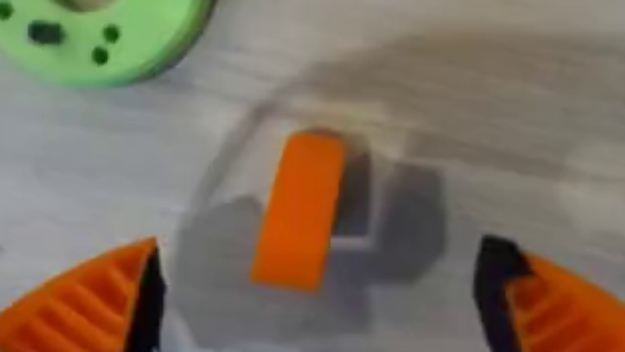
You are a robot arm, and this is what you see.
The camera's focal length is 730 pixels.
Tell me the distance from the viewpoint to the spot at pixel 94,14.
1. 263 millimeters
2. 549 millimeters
1.
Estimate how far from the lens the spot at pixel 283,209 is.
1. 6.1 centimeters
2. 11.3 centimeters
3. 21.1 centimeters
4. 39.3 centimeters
3.
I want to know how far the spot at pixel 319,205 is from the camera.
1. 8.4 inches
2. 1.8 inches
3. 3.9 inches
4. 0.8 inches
1.
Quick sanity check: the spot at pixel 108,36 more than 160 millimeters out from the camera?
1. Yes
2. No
1.
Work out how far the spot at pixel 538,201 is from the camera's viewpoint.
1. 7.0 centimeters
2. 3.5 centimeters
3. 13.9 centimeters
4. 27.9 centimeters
4.
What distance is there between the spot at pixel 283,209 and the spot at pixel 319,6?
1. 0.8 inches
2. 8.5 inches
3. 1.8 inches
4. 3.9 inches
4.
